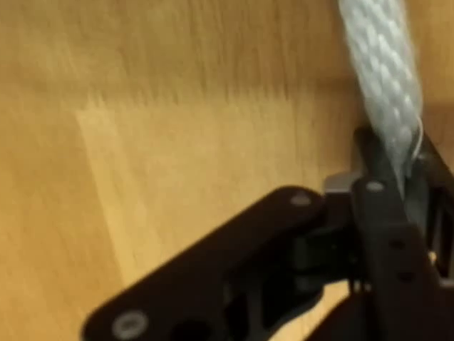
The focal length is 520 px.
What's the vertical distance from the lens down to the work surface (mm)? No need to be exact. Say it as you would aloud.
one hundred forty-eight millimetres

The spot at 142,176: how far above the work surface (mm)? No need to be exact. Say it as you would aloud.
zero millimetres

